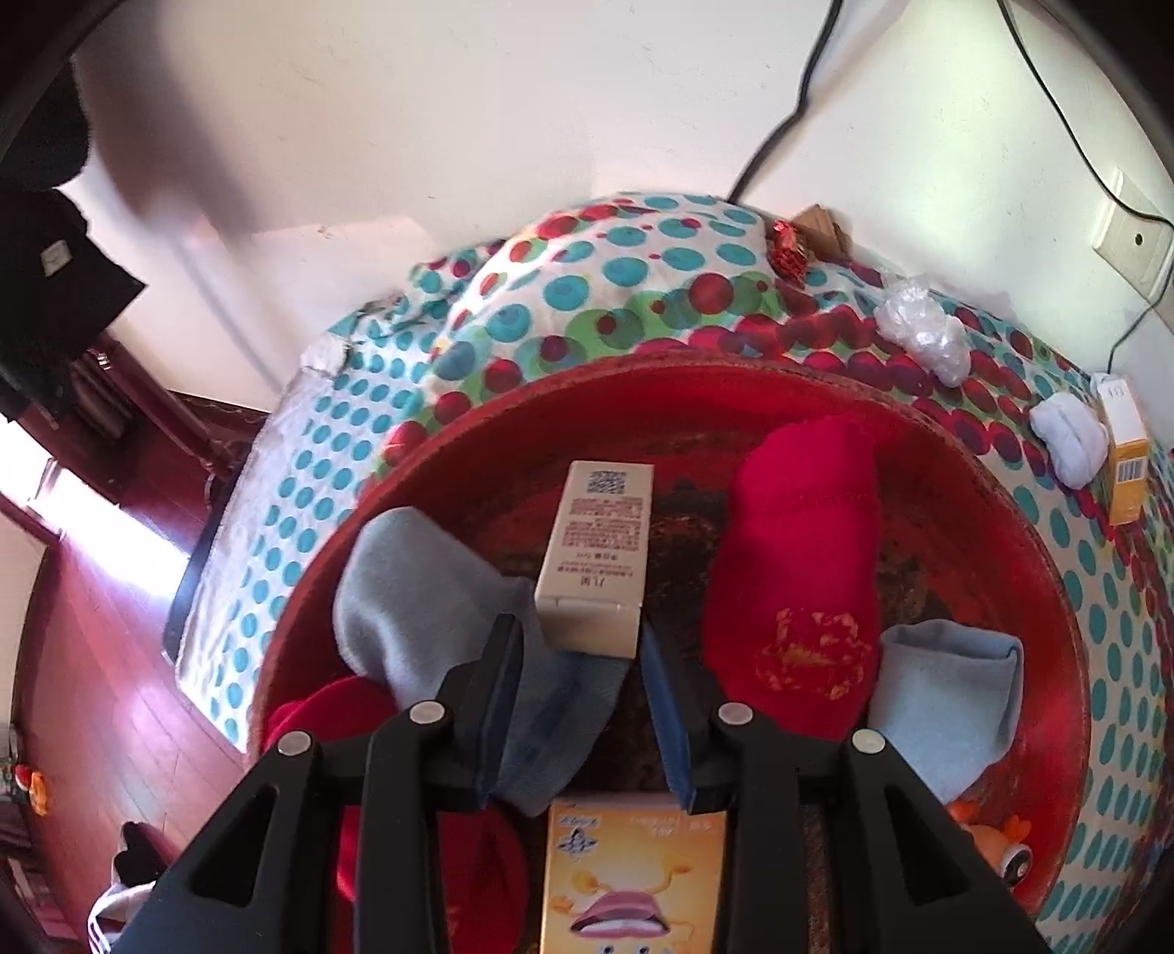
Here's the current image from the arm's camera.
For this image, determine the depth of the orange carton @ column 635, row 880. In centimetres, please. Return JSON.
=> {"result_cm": 9.2}
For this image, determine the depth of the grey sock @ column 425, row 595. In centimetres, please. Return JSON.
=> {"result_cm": 12.4}
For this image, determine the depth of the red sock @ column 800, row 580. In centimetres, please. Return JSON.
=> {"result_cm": 11.0}
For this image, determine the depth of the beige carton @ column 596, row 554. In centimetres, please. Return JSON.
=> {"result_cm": 12.5}
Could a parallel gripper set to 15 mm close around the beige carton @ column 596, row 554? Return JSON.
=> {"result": false}
